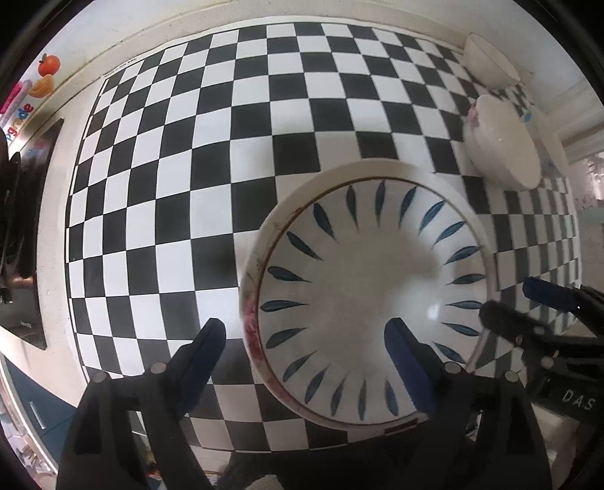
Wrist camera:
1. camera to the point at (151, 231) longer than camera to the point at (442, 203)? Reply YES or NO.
YES
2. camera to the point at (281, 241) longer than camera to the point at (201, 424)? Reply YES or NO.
NO
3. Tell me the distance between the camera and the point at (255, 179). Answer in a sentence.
That's 6.9 in.
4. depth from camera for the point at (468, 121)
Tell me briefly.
Somewhere near 6.2 in.
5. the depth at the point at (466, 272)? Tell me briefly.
About 5.8 in.
